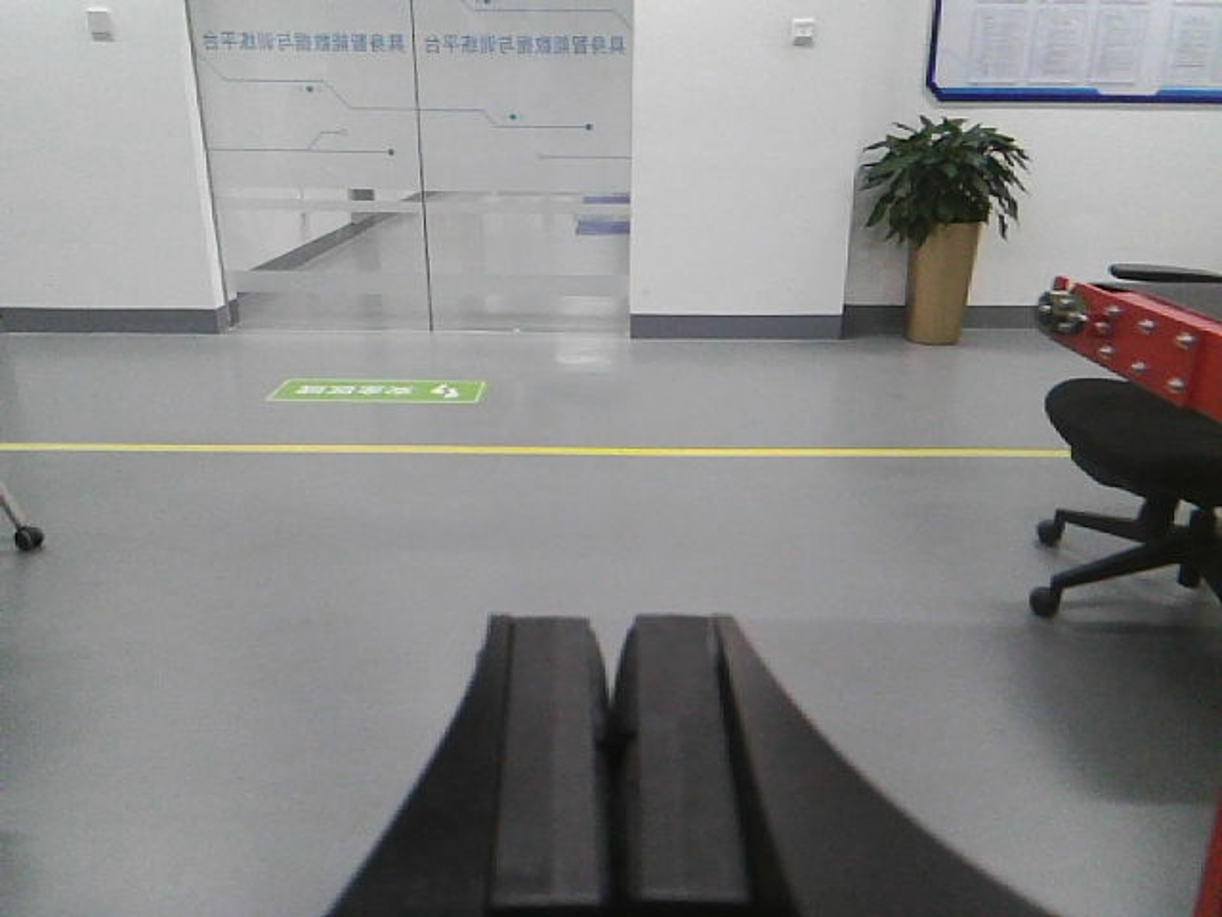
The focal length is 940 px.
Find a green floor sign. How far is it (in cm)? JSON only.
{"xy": [298, 390], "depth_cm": 339.3}
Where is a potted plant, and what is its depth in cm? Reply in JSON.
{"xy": [944, 172], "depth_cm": 379.8}
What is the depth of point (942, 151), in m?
3.785
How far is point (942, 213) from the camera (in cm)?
388.0
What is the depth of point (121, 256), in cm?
404.6
